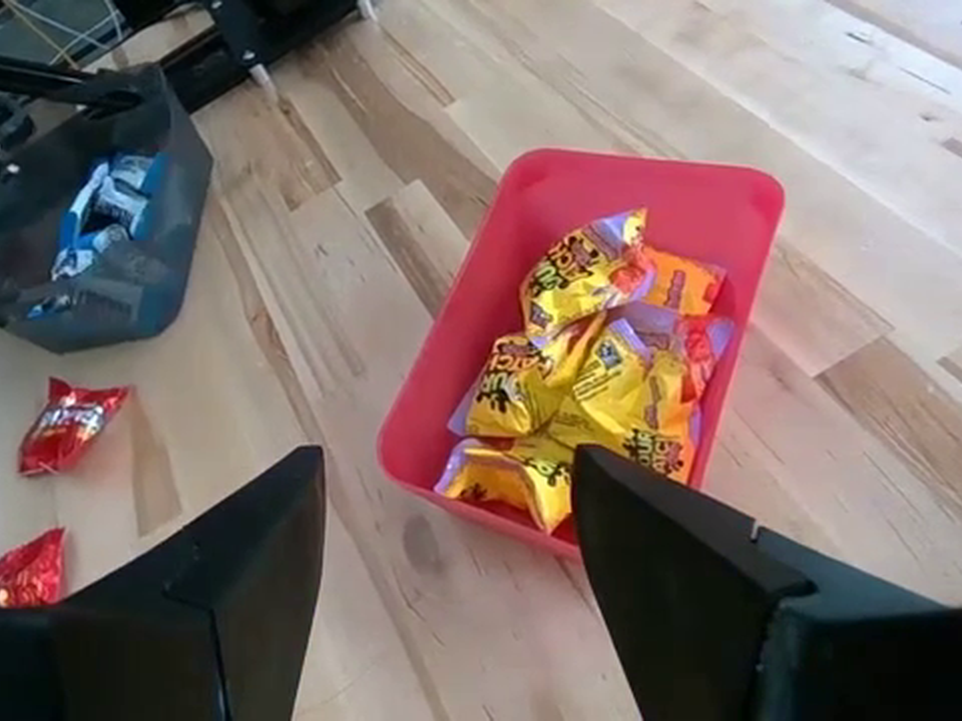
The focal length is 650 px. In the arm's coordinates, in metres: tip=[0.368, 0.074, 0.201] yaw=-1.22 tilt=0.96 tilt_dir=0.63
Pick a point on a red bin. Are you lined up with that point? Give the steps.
Red bin: pixel (712, 203)
Going straight down, the gripper lands at: (599, 644)
Error right in the picture ≈ 0.084 m
Error up in the picture ≈ 0.180 m
Picture right, in the arm's axes = (cos(yaw), sin(yaw)) = (cos(-1.22), sin(-1.22)) = (0.344, -0.939)
Picture up, in the arm's axes = (-sin(yaw), cos(yaw)) = (0.939, 0.344)
Move = error right × picture right + error up × picture up = 0.084 × (0.344, -0.939) + 0.180 × (0.939, 0.344) = (0.198, -0.017) m
New position = tip + move = (0.368, 0.074) + (0.198, -0.017) = (0.566, 0.057) m
Distance to move = √(0.198² + (-0.017)²) = 0.199 m
Lined up (within 0.02 m)? 0.199 ≥ 0.02, so no
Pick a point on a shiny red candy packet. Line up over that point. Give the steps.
Shiny red candy packet: pixel (79, 409)
Going straight down, the gripper lands at: (599, 644)
Error right in the picture ≈ -0.302 m
Error up in the picture ≈ 0.151 m
Picture right, in the arm's axes = (cos(yaw), sin(yaw)) = (cos(-1.22), sin(-1.22)) = (0.344, -0.939)
Picture up, in the arm's axes = (-sin(yaw), cos(yaw)) = (0.939, 0.344)
Move = error right × picture right + error up × picture up = -0.302 × (0.344, -0.939) + 0.151 × (0.939, 0.344) = (0.038, 0.336) m
New position = tip + move = (0.368, 0.074) + (0.038, 0.336) = (0.406, 0.410) m
Distance to move = √(0.038² + 0.336²) = 0.338 m
Lined up before the move (within 0.02 m)? 0.338 ≥ 0.02, so no
